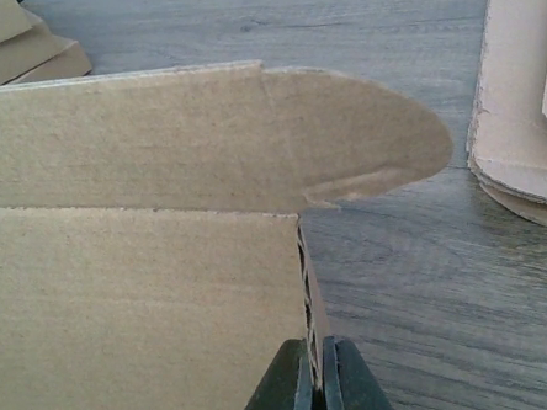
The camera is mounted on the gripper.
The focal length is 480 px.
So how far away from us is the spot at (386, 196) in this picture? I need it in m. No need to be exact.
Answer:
Around 0.27m.
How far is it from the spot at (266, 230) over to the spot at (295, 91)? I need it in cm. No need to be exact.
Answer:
Around 3cm.
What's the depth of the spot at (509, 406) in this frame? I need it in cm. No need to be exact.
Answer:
Around 18cm.
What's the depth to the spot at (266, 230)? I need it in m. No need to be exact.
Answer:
Around 0.08m.
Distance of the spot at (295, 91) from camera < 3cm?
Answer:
No.
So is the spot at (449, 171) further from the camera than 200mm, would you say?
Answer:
Yes.
